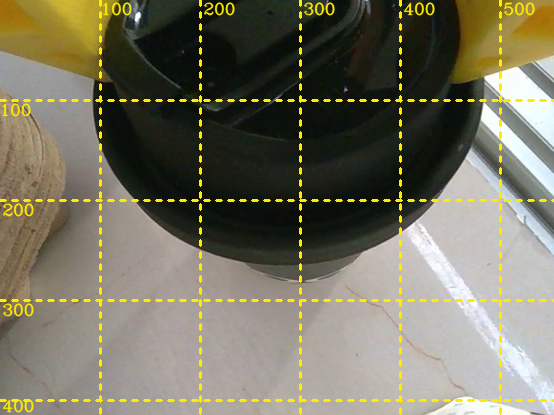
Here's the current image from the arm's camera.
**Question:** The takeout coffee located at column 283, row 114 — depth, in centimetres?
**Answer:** 7.7

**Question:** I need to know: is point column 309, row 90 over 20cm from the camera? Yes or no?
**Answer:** no

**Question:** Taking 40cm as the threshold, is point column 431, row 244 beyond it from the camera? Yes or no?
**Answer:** no

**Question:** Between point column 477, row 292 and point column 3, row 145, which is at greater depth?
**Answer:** point column 477, row 292

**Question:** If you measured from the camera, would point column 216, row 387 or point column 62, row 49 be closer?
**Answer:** point column 62, row 49

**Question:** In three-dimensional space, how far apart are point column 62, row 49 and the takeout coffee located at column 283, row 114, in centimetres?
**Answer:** 4.2

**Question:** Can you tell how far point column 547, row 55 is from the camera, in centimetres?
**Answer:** 7.5

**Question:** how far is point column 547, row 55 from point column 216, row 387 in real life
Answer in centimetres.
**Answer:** 16.0

